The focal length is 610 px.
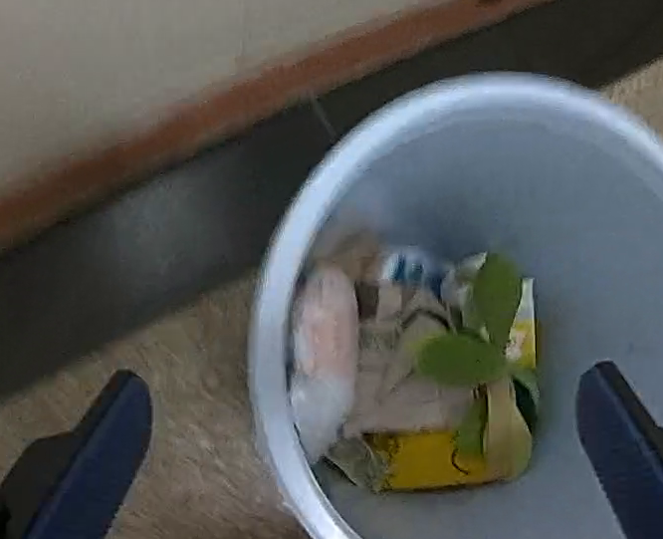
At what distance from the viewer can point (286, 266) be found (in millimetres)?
223

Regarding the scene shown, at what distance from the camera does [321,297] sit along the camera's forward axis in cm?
40.0

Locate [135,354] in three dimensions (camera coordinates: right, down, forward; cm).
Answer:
(-15.5, 6.9, 46.7)

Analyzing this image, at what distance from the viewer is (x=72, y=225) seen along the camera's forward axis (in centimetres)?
47.4

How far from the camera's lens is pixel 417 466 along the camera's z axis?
0.40 metres

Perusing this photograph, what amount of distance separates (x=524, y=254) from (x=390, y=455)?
0.16 metres

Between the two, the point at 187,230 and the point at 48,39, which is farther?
the point at 187,230

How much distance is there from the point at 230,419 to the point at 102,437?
15.45 inches

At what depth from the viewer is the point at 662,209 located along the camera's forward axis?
10.65 inches

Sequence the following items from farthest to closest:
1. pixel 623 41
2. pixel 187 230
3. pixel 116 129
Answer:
pixel 623 41 → pixel 187 230 → pixel 116 129

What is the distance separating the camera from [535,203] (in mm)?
335

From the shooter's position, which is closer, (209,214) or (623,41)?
(209,214)

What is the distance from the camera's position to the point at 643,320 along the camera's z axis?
1.031ft

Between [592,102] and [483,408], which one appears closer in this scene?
[592,102]

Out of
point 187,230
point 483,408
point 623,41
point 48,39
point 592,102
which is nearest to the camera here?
point 592,102

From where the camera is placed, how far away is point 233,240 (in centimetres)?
49.5

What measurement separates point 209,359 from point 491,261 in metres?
0.23

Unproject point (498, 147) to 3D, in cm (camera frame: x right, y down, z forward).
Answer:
(8.1, -5.9, 28.8)

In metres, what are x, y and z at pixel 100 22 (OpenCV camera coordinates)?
(-0.128, -0.131, 0.297)

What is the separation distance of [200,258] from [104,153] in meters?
0.12

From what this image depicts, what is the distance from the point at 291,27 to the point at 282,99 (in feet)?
0.31

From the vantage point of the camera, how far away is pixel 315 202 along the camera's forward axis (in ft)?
0.75

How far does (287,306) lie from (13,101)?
0.745 ft
